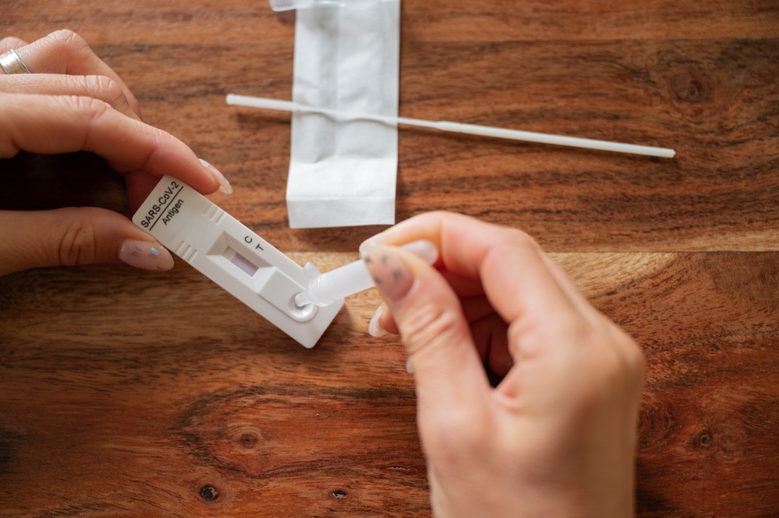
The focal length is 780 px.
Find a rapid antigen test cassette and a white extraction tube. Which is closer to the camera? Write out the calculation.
Rapid antigen test cassette: pixel (234, 258), depth ≈ 24.9 cm
White extraction tube: pixel (350, 277), depth ≈ 21.9 cm
Comparison: 21.9 < 24.9
Answer: white extraction tube
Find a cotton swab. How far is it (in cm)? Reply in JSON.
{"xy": [455, 128], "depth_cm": 26.3}
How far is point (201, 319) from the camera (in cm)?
25.4
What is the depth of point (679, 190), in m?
0.262
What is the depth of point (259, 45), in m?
0.274
